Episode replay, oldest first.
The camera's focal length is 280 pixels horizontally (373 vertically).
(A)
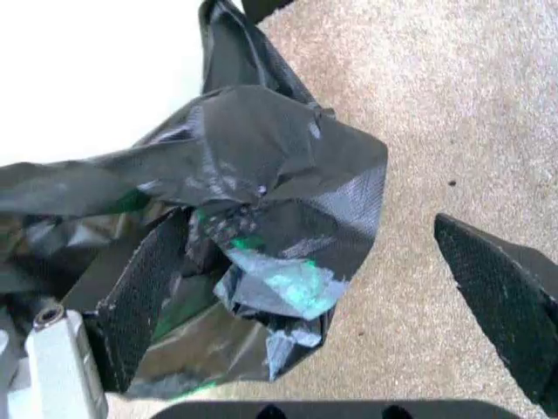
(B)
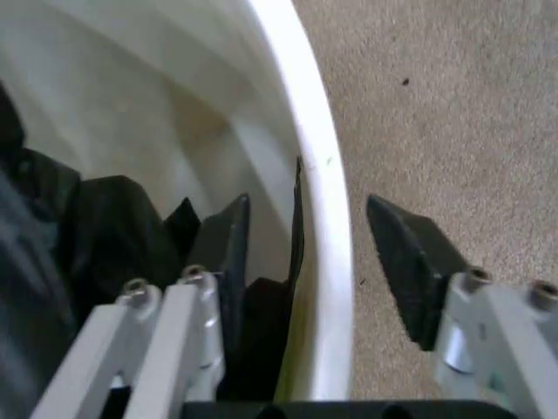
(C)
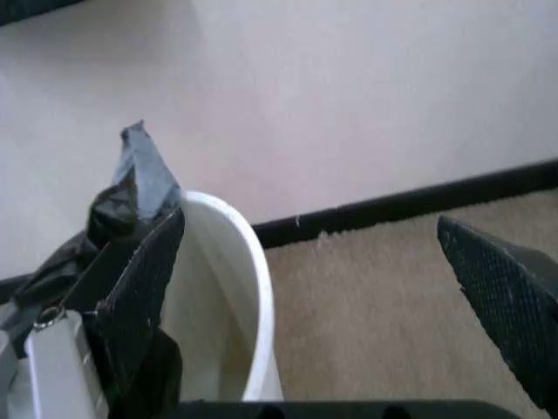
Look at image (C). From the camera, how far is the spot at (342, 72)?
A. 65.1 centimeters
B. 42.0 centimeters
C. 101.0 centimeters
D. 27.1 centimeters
B
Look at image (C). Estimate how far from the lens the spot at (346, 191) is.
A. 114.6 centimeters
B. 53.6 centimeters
B
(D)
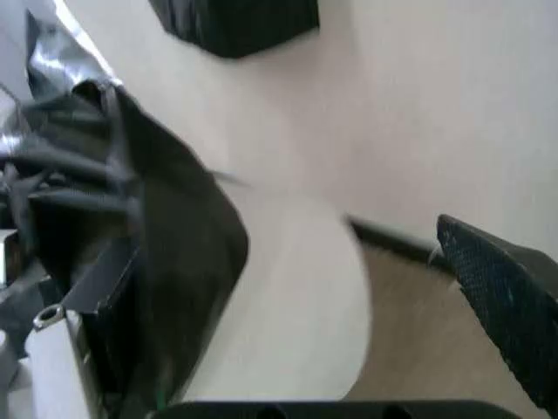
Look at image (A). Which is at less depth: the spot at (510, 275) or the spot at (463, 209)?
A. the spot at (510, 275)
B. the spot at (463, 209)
A
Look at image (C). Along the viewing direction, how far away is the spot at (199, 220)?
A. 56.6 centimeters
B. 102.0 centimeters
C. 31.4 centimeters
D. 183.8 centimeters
C
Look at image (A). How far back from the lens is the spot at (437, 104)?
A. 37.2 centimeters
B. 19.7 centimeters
A
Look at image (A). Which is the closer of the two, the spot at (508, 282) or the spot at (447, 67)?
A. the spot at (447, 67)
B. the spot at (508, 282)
B
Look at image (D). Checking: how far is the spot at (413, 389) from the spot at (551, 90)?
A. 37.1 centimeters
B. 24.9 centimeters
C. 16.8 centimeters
A
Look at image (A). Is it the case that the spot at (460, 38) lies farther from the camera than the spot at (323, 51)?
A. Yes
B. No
B
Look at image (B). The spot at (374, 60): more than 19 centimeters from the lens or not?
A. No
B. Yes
B
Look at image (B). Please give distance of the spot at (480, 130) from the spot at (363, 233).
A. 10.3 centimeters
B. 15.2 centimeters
B
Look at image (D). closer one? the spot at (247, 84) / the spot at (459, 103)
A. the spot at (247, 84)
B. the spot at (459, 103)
B
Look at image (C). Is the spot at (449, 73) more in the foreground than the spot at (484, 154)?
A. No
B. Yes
B
